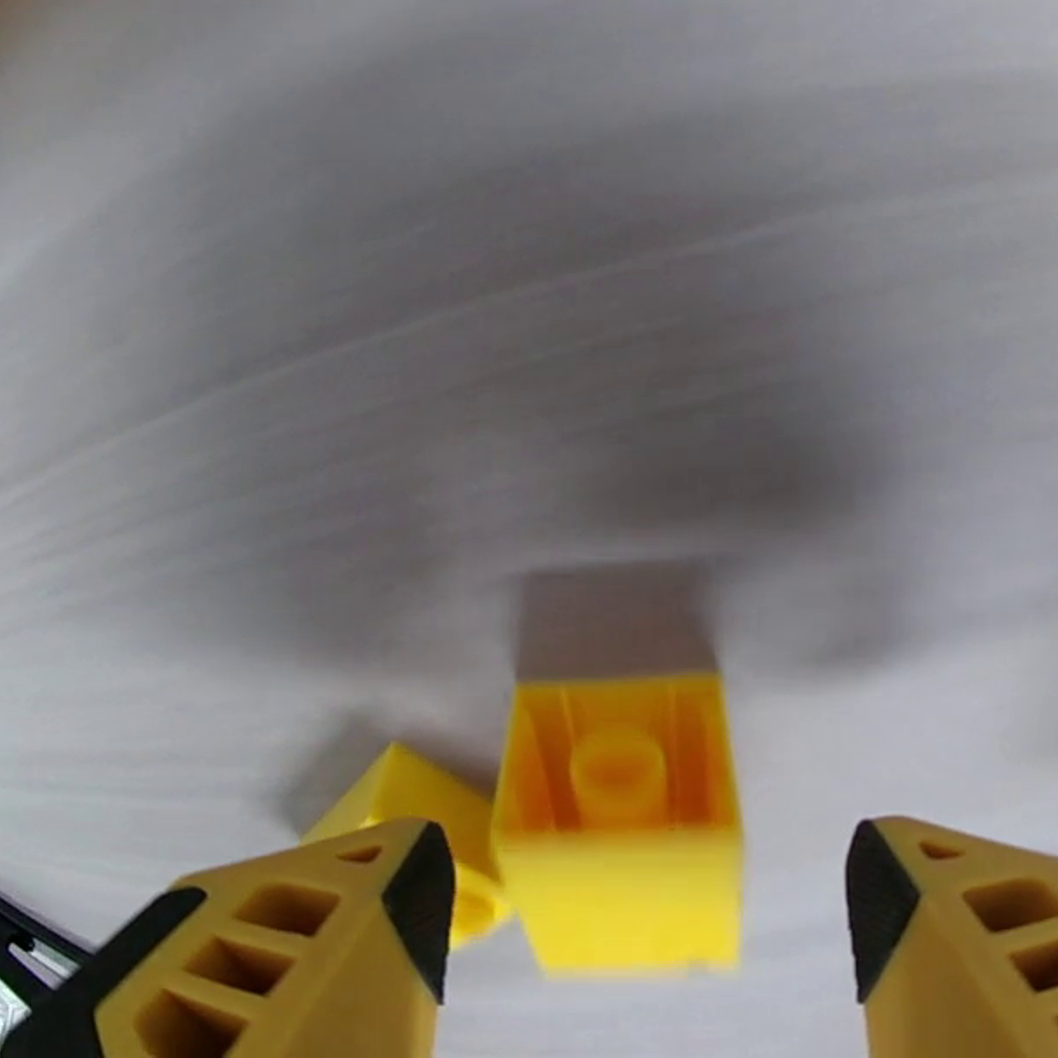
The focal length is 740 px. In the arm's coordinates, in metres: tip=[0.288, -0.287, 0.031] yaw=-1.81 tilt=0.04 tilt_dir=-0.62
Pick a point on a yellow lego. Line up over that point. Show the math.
Yellow lego: pixel (615, 813)
Going straight down, the gripper lands at: (643, 874)
Offset right in the picture ≈ -0.003 m
Offset up in the picture ≈ 0.013 m
Picture right, in the arm's axes = (cos(yaw), sin(yaw)) = (cos(-1.81), sin(-1.81)) = (-0.237, -0.972)
Picture up, in the arm's axes = (-sin(yaw), cos(yaw)) = (0.972, -0.237)
Move = offset right × picture right + offset up × picture up = -0.003 × (-0.237, -0.972) + 0.013 × (0.972, -0.237) = (0.013, 0.000) m
New position = tip + move = (0.288, -0.287) + (0.013, 0.000) = (0.301, -0.287) m
Distance to move = √(0.013² + 0.000²) = 0.013 m
Already lined up (within 0.02 m)? 0.013 < 0.02, so yes
